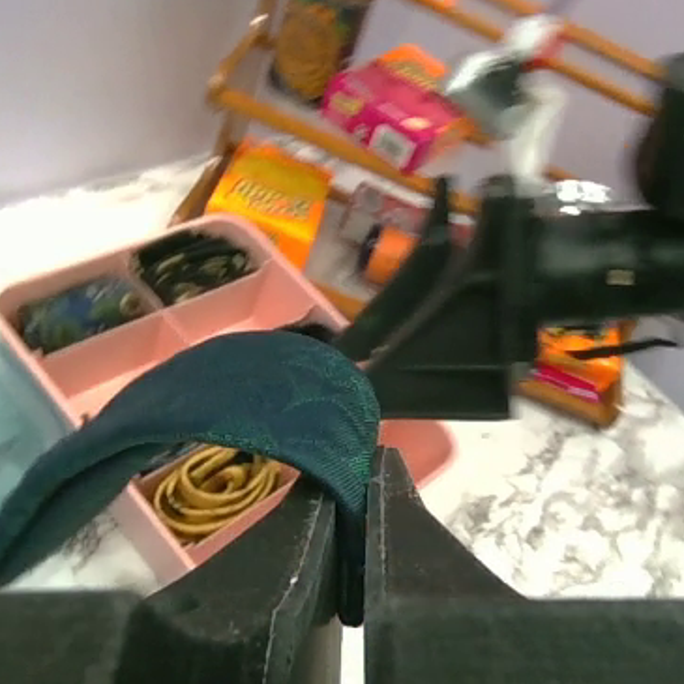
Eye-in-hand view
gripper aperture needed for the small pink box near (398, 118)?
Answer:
118 millimetres
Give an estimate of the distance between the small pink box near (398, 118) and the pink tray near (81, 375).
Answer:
343 millimetres
